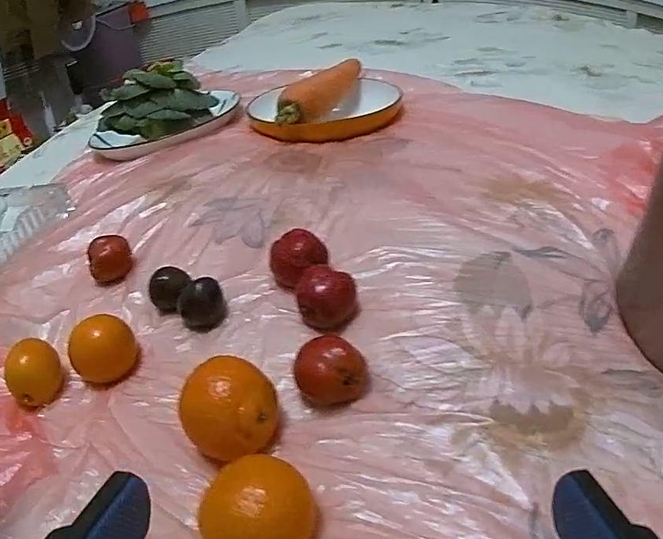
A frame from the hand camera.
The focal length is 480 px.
What's the straight distance from the spot at pixel <318, 427> over to the spot at pixel <83, 83>? In inches, please. Digits only. 85.4
Give me the direct distance from the spot at pixel <22, 122> to the spot at pixel <222, 458>. In inches, please. Digits only. 78.0
Quick sanity check: the spot at pixel <318, 427> more than 3 inches out from the camera? Write 1 for yes and 0 for no. 1
For the spot at pixel <158, 3> and the spot at pixel <22, 122>, which is farther from the camera? spot at pixel <158, 3>
